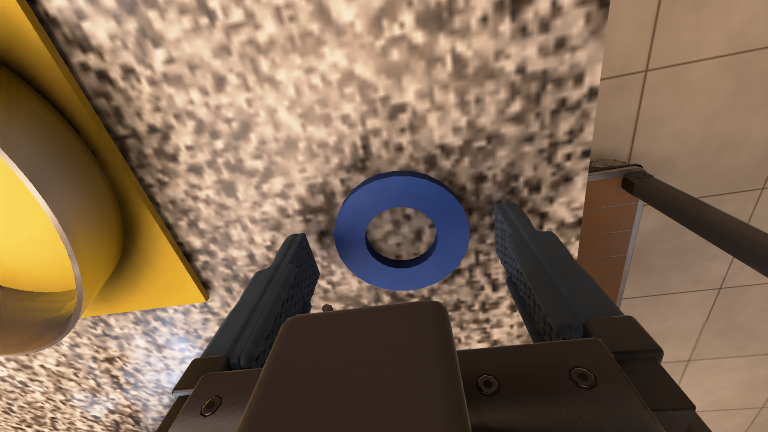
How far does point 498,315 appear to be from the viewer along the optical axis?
0.659ft

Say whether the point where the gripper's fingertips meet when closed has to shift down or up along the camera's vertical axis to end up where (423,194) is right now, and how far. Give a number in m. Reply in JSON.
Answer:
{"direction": "up", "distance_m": 0.024}

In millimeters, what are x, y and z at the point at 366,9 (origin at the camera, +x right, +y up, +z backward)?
(-7, 84, -123)

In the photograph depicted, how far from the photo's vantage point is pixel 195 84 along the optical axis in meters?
0.139

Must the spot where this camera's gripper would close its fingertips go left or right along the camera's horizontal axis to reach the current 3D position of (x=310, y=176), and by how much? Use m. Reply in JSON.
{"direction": "left", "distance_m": 0.047}

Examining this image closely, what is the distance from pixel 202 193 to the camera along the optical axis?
16.6 centimetres

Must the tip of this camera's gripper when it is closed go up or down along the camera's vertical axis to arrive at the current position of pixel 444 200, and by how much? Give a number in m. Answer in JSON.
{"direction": "up", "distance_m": 0.021}

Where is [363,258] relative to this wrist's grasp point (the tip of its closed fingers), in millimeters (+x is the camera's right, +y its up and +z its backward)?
(-20, -11, -15)

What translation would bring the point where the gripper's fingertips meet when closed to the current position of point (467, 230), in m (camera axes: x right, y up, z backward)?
(0.036, 0.005, -0.004)

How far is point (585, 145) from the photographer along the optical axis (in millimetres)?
145

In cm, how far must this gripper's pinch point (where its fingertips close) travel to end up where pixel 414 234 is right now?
1.8

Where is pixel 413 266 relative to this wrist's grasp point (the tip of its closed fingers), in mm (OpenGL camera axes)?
(9, -16, -17)

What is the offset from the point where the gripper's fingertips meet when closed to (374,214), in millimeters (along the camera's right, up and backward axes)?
(-13, 14, -1)

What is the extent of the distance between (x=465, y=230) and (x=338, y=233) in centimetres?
6.8

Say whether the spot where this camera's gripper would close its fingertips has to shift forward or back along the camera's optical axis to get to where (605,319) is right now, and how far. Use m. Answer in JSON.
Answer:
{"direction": "back", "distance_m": 0.080}

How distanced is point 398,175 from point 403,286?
0.070 meters

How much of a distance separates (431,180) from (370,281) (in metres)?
0.072

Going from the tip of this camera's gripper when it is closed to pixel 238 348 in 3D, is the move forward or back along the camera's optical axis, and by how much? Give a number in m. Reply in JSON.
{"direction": "back", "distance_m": 0.062}

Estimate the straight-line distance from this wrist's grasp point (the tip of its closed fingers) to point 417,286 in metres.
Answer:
0.039

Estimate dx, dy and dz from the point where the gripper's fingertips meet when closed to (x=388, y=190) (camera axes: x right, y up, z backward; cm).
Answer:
(-0.6, 2.6, 0.5)
